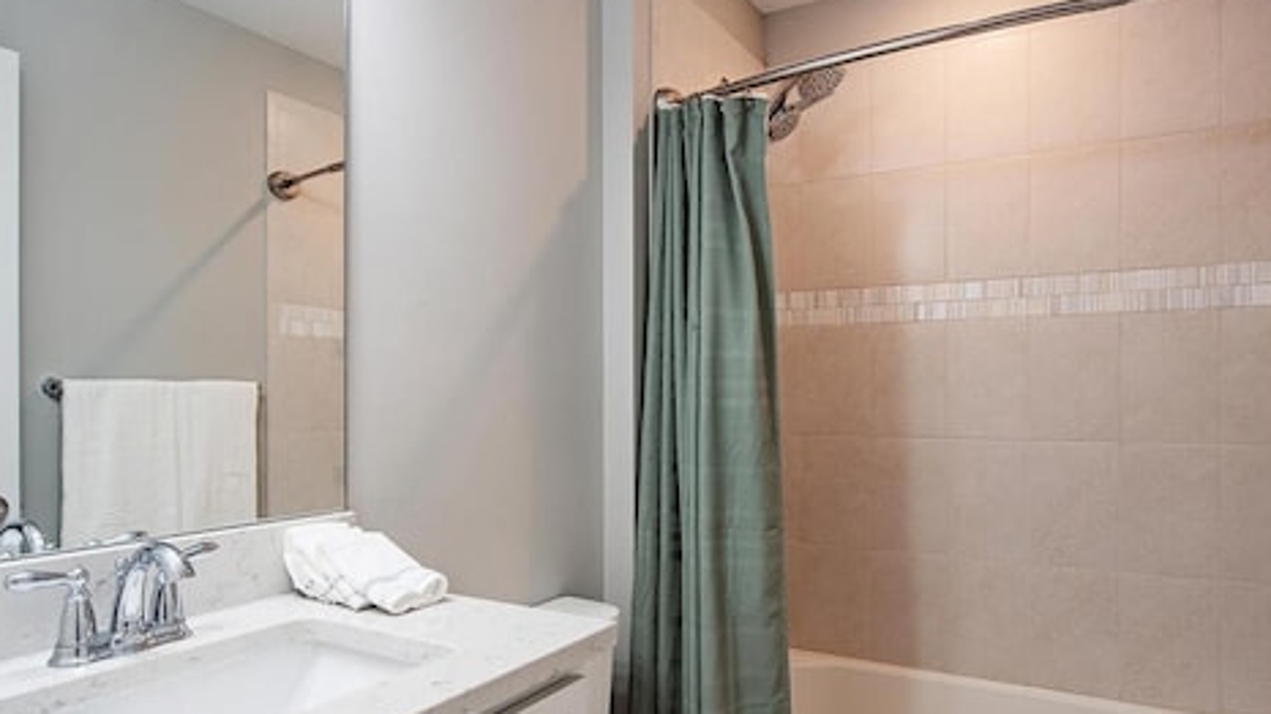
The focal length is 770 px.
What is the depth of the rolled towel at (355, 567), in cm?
114.6
